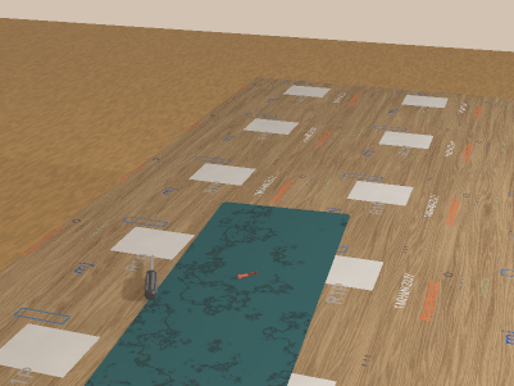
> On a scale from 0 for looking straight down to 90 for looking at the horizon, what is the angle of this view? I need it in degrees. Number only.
67
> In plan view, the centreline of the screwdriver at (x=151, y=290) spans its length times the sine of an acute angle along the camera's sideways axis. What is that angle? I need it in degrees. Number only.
5
